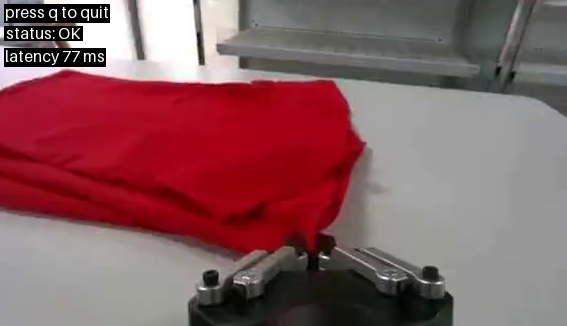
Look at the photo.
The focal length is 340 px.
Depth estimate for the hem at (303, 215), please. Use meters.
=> 0.264 m
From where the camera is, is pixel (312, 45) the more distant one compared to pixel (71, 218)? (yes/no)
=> yes
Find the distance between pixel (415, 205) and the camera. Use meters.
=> 0.291 m
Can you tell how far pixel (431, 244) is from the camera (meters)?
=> 0.248 m
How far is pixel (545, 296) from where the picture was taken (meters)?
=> 0.205 m
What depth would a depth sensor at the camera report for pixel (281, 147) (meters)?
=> 0.361 m
